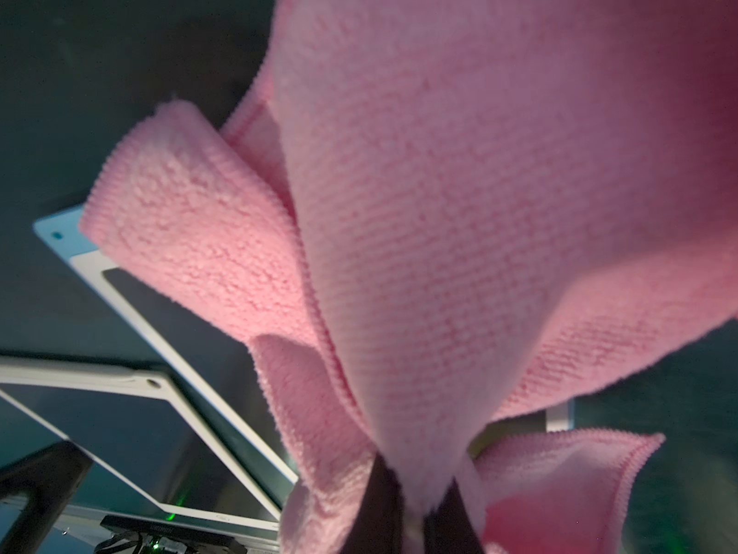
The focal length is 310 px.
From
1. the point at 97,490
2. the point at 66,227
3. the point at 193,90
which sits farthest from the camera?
the point at 97,490

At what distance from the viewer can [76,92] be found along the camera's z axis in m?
0.096

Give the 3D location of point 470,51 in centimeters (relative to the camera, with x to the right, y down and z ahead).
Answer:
(1.9, -3.9, 5.6)

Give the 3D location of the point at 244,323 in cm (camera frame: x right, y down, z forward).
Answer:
(-3.7, 1.3, 9.8)

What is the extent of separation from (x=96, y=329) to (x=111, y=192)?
129 millimetres

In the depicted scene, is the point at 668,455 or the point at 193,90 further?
the point at 668,455

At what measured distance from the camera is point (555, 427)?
0.137 m

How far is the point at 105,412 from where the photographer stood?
232 mm

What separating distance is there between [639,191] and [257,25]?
0.300 feet

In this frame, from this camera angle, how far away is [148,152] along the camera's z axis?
0.076 metres

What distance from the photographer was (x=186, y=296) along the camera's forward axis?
95 mm

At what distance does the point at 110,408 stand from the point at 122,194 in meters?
0.210

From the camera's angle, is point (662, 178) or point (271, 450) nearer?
point (662, 178)

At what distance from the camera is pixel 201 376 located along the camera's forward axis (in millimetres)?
172

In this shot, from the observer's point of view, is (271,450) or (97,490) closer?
(271,450)

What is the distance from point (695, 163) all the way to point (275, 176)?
92 mm

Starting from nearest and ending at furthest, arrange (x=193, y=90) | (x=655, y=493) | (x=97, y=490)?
(x=193, y=90) < (x=655, y=493) < (x=97, y=490)

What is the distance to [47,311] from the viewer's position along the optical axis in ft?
0.569

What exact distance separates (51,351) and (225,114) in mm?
200

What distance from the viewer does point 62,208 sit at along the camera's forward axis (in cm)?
12.6

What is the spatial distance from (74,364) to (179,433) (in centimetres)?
7.4

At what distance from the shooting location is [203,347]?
6.09 inches

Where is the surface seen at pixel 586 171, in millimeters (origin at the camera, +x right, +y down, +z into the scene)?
(43, -19, 57)
